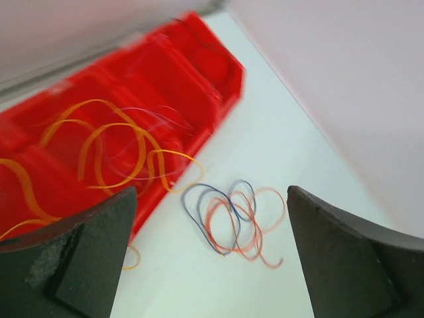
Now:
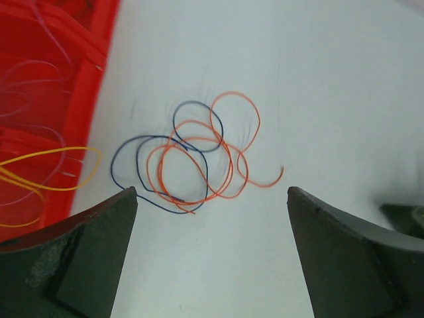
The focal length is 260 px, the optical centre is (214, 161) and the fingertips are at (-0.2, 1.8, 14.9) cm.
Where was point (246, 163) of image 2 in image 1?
[262, 241]
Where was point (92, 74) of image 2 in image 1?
[206, 134]
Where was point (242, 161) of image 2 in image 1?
[260, 238]
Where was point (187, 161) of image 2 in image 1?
[228, 218]
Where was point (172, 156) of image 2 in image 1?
[220, 210]
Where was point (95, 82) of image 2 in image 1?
[205, 140]
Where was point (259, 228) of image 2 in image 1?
[258, 295]
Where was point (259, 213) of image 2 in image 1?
[261, 283]
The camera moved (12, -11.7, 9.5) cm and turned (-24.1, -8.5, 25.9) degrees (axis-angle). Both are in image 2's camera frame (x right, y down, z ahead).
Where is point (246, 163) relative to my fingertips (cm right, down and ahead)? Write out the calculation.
In image 1: (262, 241)
Lens distortion: small
Corrected for the turn = (262, 241) rotated by (24.1, 8.5, -25.9) degrees = (308, 95)
Disparity in y = 95 - 163 = -68 px
Pixels from centre = 95 - 161 = -66 px
Depth = (focal length * move down - pixels from centre * move ahead) / disparity = (260 * (-11.7) - (-66) * 9.5) / (-68) = (-3042 - (-627)) / (-68) = -2415 / (-68) = 35.5 cm
Right of the camera = (x - centre x) * depth / focal length = (246 - 214) * 35.5 / 260 = 4.4 cm
Down from the camera = (y - centre y) * depth / focal length = (163 - 161) * 35.5 / 260 = 0.3 cm
From the fingertips = (right, down, depth) - fingertips = (4.4, 0.3, 35.5) - (-0.2, 1.8, 14.9) = (4.6, -1.5, 20.6) cm
Would closing now pinch that exact spot? no
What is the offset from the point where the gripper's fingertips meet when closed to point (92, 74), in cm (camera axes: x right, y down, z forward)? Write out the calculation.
In image 1: (206, 134)
Lens distortion: small
Corrected for the turn = (206, 134) rotated by (24.1, 8.5, -25.9) degrees = (206, 13)
Disparity in x = 206 - 92 = 114 px
Pixels from centre = 206 - 214 = -8 px
Depth = (focal length * move right - pixels from centre * move ahead) / disparity = (260 * 12 - (-8) * 9.5) / 114 = (3120 - (-76)) / 114 = 3196 / 114 = 28.0 cm
Right of the camera = (x - centre x) * depth / focal length = (92 - 214) * 28.0 / 260 = -13.1 cm
Down from the camera = (y - centre y) * depth / focal length = (74 - 161) * 28.0 / 260 = -9.4 cm
From the fingertips = (right, down, depth) - fingertips = (-13.1, -9.4, 28.0) - (-0.2, 1.8, 14.9) = (-12.9, -11.2, 13.1) cm
Would closing now pinch that exact spot? no
